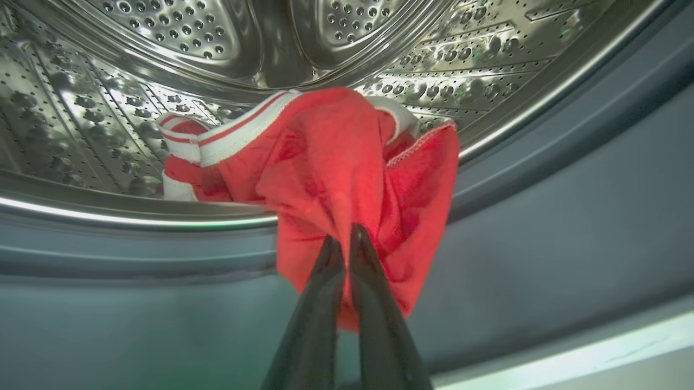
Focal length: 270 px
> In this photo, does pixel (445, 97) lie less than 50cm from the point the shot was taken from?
Yes.
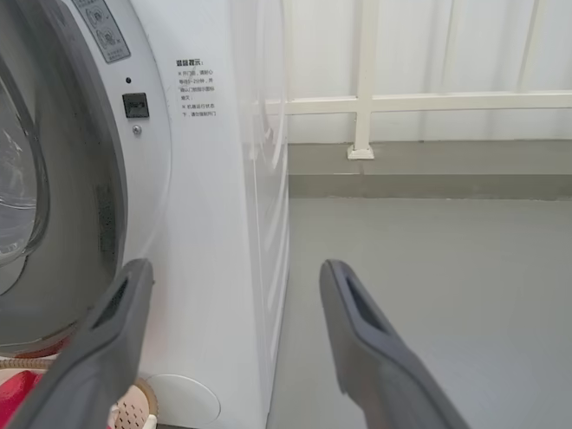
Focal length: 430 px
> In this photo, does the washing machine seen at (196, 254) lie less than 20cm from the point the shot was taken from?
No.
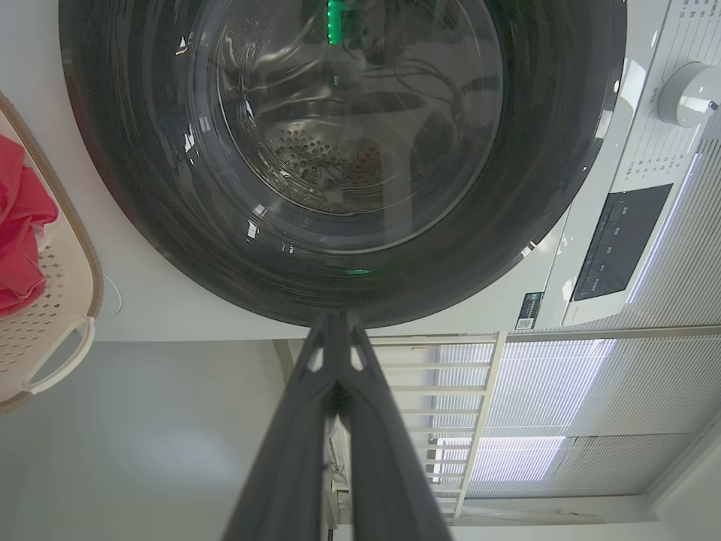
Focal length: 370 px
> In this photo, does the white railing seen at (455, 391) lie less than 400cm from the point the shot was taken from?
Yes.
